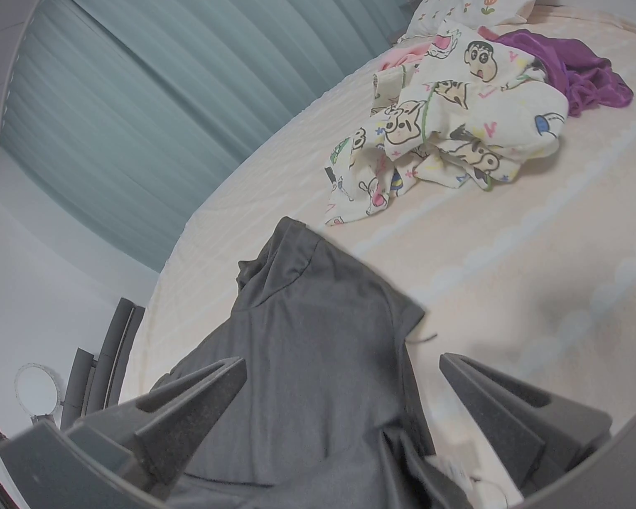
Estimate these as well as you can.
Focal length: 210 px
The camera is separated from point (259, 261) by 31.8 cm.
distance from point (278, 154) to point (259, 261) is roughly 51.0 cm
Point (278, 154) lies at roughly 68.9 cm from the camera.
As far as I can tell, point (233, 136) is 135.5 cm from the camera.
From point (233, 136) to point (259, 95) it is 33.4 cm.
The distance between the lens and point (259, 95) is 118.5 cm.
In camera coordinates, point (432, 371) has a depth of 12.0 cm.
Point (223, 179) is more remote from the camera than point (195, 363) by 126.6 cm.
